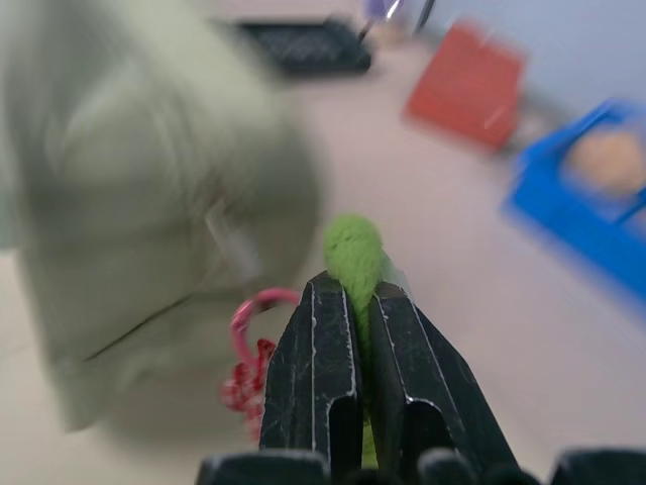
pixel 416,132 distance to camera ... 0.433 m.
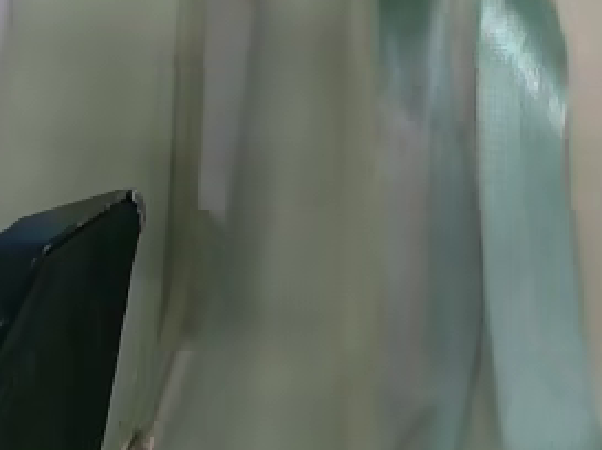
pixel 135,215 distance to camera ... 0.107 m.
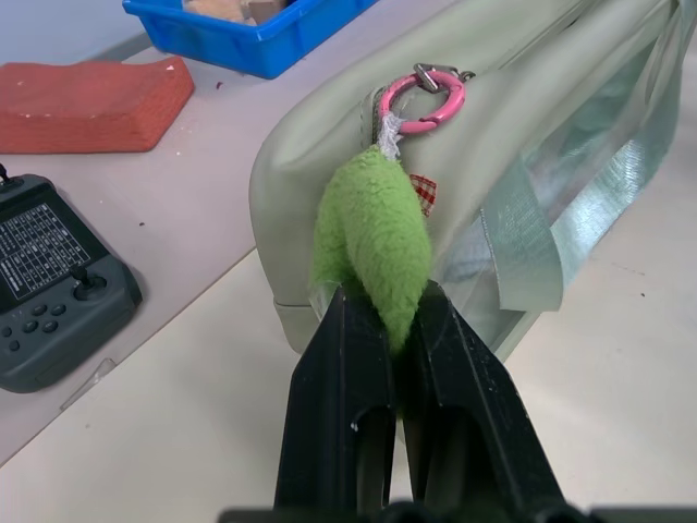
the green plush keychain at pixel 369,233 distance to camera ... 0.074 m.
